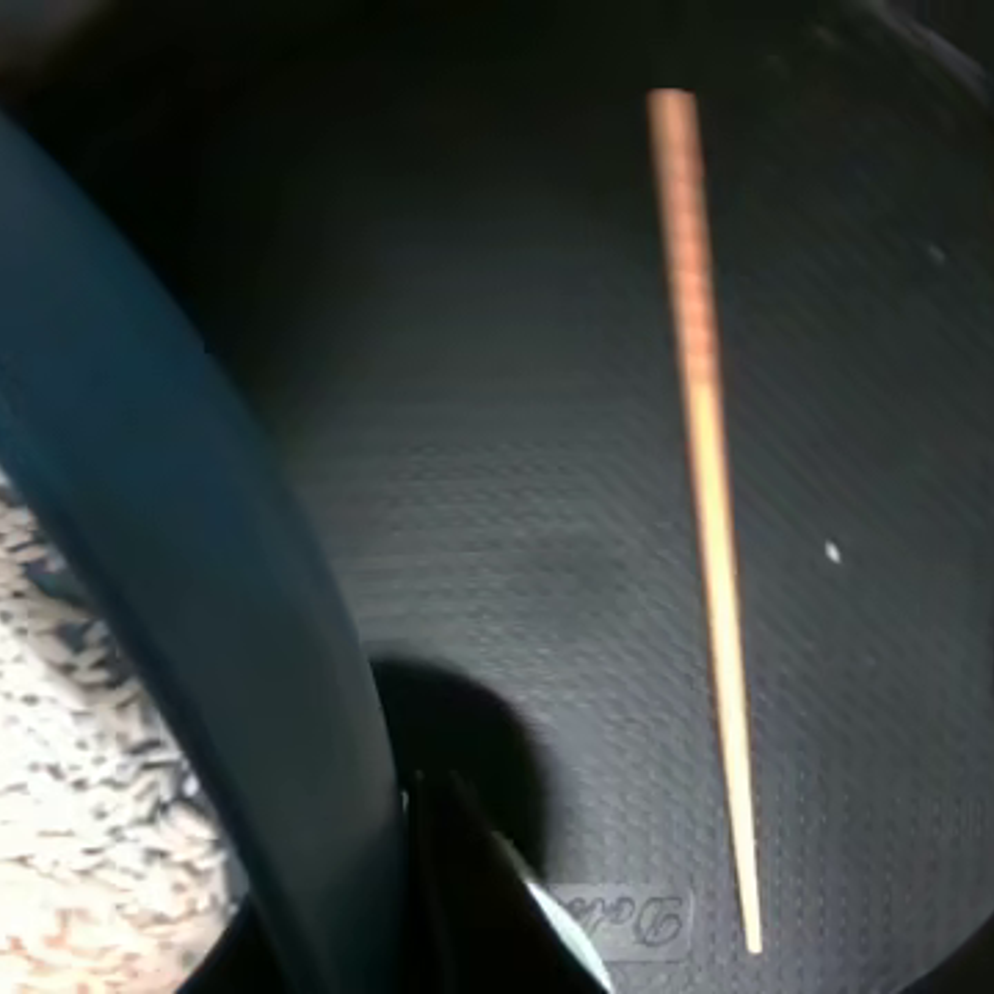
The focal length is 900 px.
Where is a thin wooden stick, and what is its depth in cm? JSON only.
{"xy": [672, 106], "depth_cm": 22.0}
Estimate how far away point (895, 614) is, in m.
0.245
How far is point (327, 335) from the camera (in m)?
0.231
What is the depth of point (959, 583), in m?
0.243
